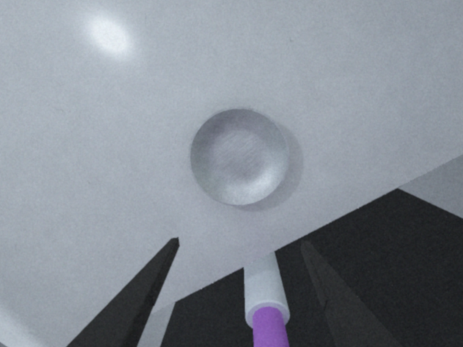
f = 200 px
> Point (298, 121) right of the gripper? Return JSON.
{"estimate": true}
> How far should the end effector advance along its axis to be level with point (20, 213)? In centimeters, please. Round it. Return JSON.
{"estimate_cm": 20}
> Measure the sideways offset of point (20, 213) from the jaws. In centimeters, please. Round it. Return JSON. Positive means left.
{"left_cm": 39}
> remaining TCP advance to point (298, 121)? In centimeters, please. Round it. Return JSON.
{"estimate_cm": 22}
